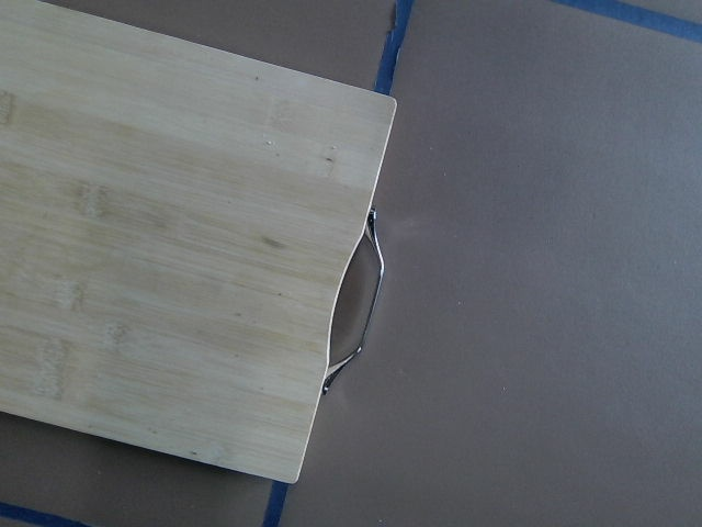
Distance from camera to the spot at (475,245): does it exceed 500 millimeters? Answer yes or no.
No.
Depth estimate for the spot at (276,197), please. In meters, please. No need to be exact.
0.30 meters.
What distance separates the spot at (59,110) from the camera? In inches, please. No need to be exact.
11 inches.
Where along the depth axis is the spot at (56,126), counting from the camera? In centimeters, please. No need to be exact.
29 centimeters.
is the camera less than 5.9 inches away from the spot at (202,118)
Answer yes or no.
No.
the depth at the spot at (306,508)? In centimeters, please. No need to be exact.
33 centimeters.
